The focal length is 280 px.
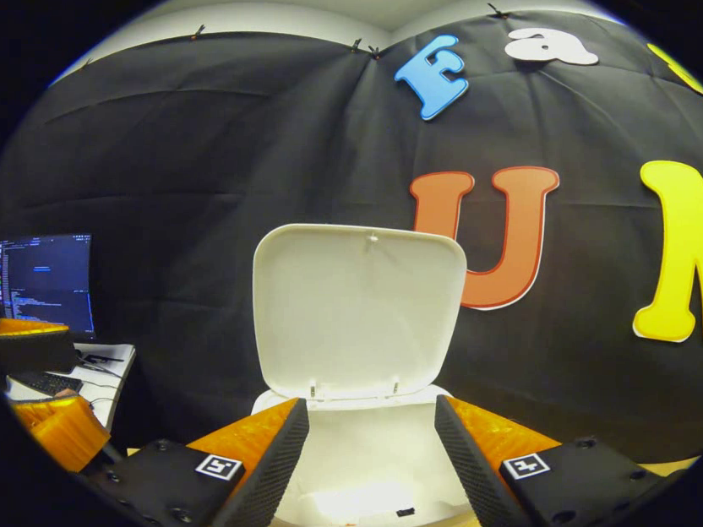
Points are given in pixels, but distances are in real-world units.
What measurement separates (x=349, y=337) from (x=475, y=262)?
13.73 inches

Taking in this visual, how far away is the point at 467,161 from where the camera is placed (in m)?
0.508

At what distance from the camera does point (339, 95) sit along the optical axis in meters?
0.764

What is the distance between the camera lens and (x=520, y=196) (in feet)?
1.353

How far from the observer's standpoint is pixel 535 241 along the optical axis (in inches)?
15.26

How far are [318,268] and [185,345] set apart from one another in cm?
68.1

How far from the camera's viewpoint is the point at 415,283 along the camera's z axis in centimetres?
24.5

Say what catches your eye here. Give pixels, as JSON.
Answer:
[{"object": "white bin", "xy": [373, 476]}]

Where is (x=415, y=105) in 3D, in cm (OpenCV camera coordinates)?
(16.5, -51.0, 63.0)

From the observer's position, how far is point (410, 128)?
0.644 metres

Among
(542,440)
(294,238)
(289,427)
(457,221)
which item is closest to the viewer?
(542,440)

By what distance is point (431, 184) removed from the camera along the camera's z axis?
22.88 inches

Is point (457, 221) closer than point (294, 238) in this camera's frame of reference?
No

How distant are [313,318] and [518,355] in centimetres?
38.2

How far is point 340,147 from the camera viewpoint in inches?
30.05

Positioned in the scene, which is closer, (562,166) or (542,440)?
(542,440)

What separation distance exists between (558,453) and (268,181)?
800 mm

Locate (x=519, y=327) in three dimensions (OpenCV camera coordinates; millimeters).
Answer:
(292, 123, 395)
